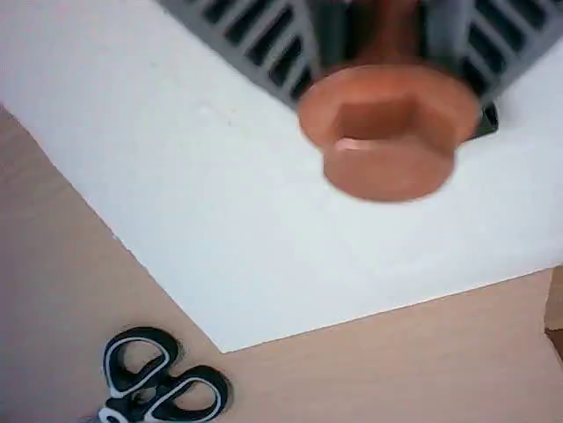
[request] I need the actual distance from the point at (x=72, y=370) to the point at (x=61, y=325), not the on-screen one. No need to be exact.
[reply] 3 centimeters
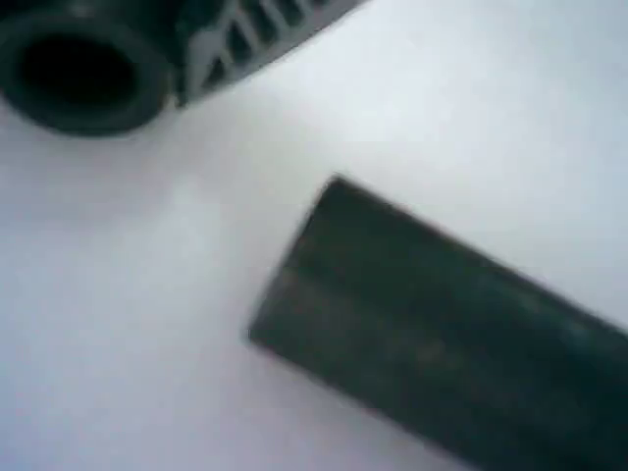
[request] I need the actual distance from the point at (x=273, y=78) to the point at (x=114, y=206), not the on-screen one.
[a] 6 centimeters [b] 4 centimeters
[reply] a
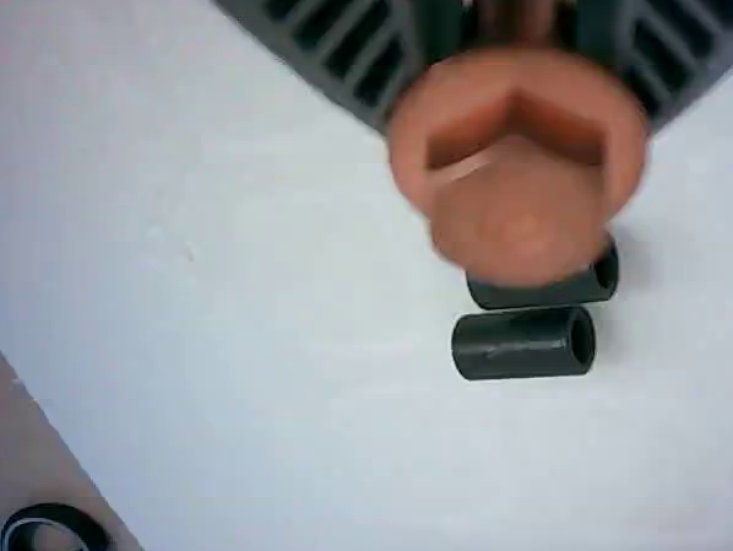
[request] I need the actual distance from the point at (x=120, y=430) to the point at (x=49, y=323), not the on-screen one.
[a] 2 centimeters [b] 5 centimeters [c] 8 centimeters [d] 3 centimeters
[reply] b
